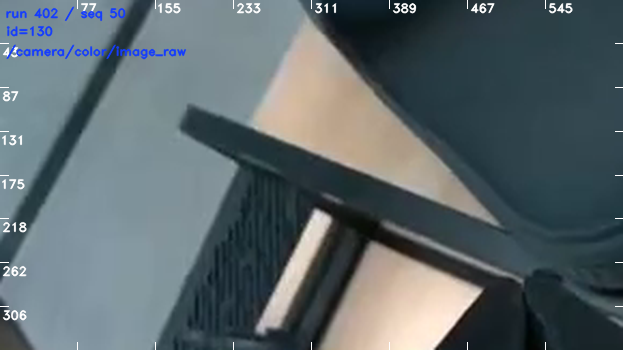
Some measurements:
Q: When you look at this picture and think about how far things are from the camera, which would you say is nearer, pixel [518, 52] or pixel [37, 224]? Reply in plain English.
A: Pixel [518, 52], it seems.
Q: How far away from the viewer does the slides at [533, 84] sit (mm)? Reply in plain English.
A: About 197 millimeters from the camera.
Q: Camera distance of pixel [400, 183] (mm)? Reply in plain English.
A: 261 millimeters or so.
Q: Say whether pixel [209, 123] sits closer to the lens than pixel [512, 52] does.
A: no
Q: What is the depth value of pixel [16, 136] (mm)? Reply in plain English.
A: Estimated at 2071 millimeters.
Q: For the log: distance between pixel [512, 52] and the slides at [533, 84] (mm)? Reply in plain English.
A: Looks like 14 millimeters.
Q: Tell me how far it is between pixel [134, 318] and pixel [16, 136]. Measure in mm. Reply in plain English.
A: approx 706 millimeters
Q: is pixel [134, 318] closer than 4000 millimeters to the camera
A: yes
